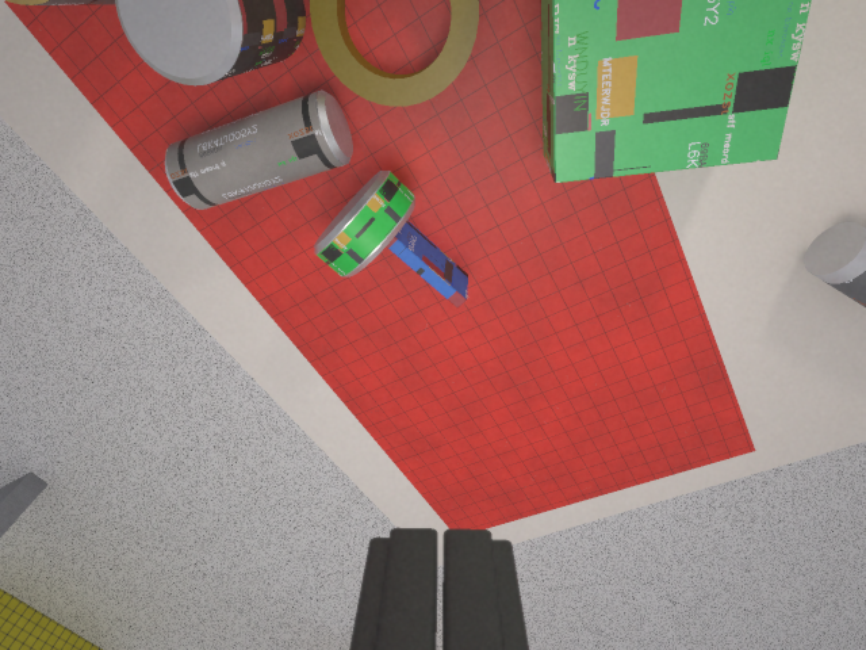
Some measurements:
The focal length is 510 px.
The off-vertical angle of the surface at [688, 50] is 90 degrees.
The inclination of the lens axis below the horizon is 57 degrees.
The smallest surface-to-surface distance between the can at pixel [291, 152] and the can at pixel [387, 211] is 21mm.
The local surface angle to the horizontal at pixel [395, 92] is 0 degrees.
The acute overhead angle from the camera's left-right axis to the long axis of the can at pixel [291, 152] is 18 degrees.
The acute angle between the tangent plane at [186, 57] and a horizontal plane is 0 degrees.
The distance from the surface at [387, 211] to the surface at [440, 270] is 79mm.
